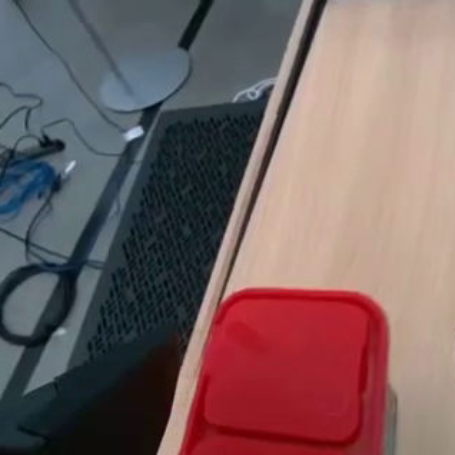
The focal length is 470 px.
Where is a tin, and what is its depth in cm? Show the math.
Pixel: (288, 387)
Edges: (193, 400), (385, 407)
Size in the image = sqrt((385 - 193)**2 + (407 - 400)**2) = 192 px
True size ~ 4.6 cm
Distance = focal length * true size / size in the image = 470 * 4.6 / 192 = 11.3 cm
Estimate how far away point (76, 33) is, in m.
2.25
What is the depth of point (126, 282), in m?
0.66
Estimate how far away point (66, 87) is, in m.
2.03
